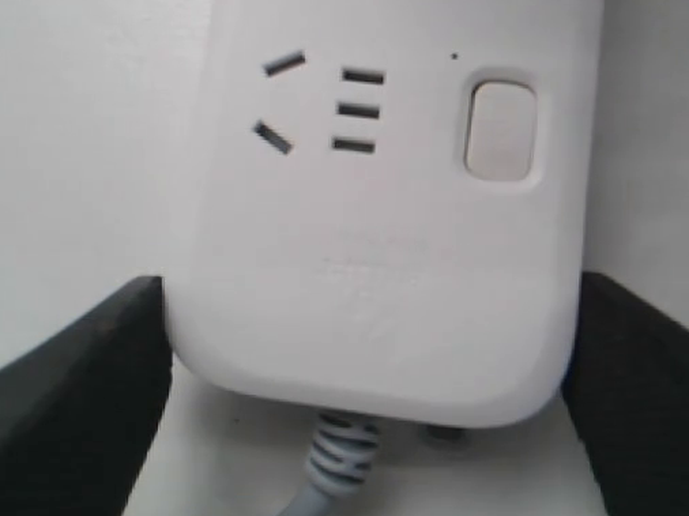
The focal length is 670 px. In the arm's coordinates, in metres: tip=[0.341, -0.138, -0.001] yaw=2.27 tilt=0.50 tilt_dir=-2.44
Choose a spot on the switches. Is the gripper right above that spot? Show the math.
Switches: at (500, 131)
Spot straight below the gripper: (371, 349)
Gap right in the image ≈ 0.021 m
Gap up in the image ≈ 0.037 m
Image right, in the arm's axes = (cos(yaw), sin(yaw)) = (cos(2.27), sin(2.27)) = (-0.644, 0.765)
Image up, in the arm's axes = (-sin(yaw), cos(yaw)) = (-0.765, -0.644)
Move = gap right * image right + gap up * image up = 0.021 * (-0.644, 0.765) + 0.037 * (-0.765, -0.644) = (-0.042, -0.008) m
Goal = tip + move = (0.341, -0.138) + (-0.042, -0.008) = (0.299, -0.146) m
Length of the move = sqrt((-0.042)^2 + (-0.008)^2) = 0.043 m
Lined up (within 0.02 m)? 0.043 >= 0.02, so no
